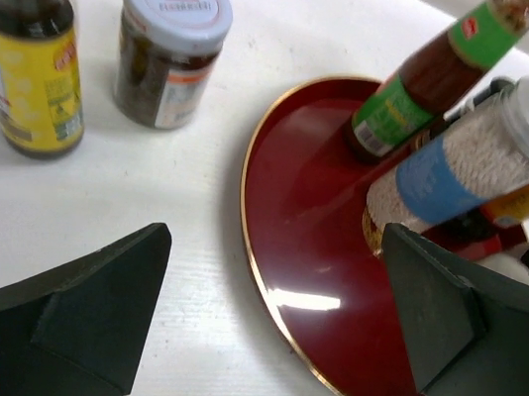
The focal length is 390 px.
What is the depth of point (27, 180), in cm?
23.1
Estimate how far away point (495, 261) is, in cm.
27.9
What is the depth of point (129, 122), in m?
0.276
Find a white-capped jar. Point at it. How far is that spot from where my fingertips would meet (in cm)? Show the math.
Where the fingertips would meet: pixel (274, 232), depth ≈ 14.9 cm
White-capped jar: pixel (176, 20), depth ≈ 21.0 cm
Forward = object depth − fingertip depth = 21.0 − 14.9 = 6.1 cm
Right of the fingertips ≈ -5.6 cm
Down from the fingertips ≈ -10.9 cm
Straight-line distance = √(forward² + right² + down²) = √(6.1² + (-5.6)² + (-10.9)²) = 13.7 cm
